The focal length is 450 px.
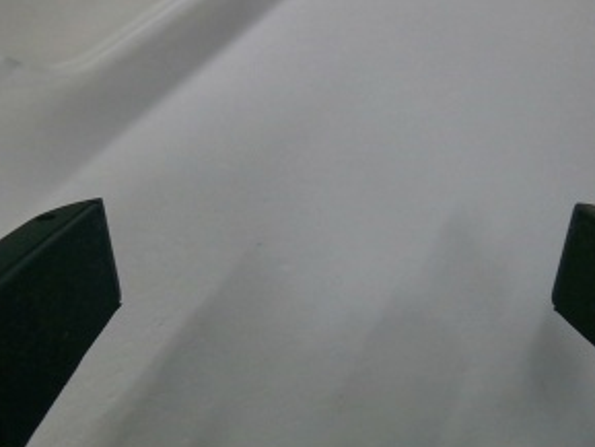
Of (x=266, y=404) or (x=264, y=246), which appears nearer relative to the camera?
(x=266, y=404)

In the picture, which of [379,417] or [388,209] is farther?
[388,209]

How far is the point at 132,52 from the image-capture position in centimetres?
17.6

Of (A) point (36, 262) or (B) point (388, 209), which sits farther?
(B) point (388, 209)

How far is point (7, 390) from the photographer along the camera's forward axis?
6.3 cm

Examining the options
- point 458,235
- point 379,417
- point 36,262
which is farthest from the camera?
point 458,235

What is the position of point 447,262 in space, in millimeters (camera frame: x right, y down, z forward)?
(43, 11, 126)

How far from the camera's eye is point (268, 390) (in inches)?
4.45

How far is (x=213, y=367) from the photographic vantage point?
4.59 inches

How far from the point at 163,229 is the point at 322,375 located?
0.064 meters

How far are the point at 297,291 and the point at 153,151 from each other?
0.070 m

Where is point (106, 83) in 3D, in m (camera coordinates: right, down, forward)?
(-0.072, -0.053, 0.169)

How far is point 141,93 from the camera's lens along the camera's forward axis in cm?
16.5

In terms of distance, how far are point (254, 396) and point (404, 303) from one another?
0.153 feet

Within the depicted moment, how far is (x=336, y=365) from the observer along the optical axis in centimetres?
11.5

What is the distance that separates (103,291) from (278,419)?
0.174ft

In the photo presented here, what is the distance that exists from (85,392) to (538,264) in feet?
0.417

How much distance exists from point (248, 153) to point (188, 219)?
3.0cm

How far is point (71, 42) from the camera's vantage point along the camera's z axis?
179 millimetres

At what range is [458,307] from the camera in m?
0.120

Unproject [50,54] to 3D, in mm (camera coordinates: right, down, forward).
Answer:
(-97, -66, 177)

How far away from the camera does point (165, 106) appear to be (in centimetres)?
16.1

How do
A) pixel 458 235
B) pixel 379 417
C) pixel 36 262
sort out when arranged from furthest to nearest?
pixel 458 235 > pixel 379 417 > pixel 36 262
